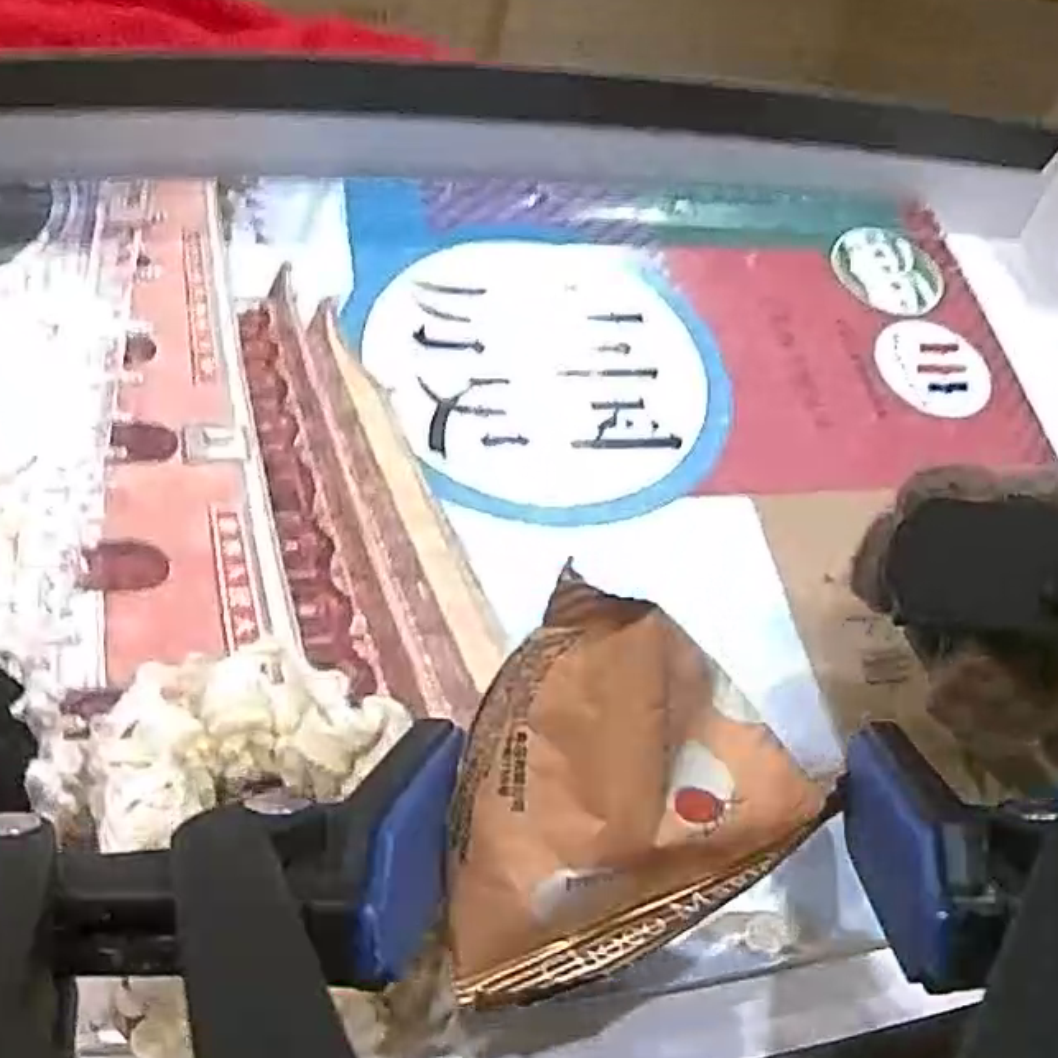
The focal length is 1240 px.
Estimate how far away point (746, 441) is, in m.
0.258
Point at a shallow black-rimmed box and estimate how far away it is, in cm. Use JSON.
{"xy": [430, 73], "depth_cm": 26.5}
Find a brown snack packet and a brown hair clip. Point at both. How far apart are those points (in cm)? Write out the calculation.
Brown snack packet: at (611, 795), depth ≈ 13.5 cm
Brown hair clip: at (1040, 706), depth ≈ 17.5 cm
Gap across the image ≈ 6.2 cm
Depth gap = 17.5 - 13.5 = 4.0 cm
Total distance = √(gap across the image² + depth gap²) = √(6.2² + 4.0²) = 7.4 cm
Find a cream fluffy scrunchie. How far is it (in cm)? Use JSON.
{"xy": [231, 729], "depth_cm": 16.6}
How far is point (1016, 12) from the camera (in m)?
0.521
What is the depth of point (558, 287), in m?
0.271
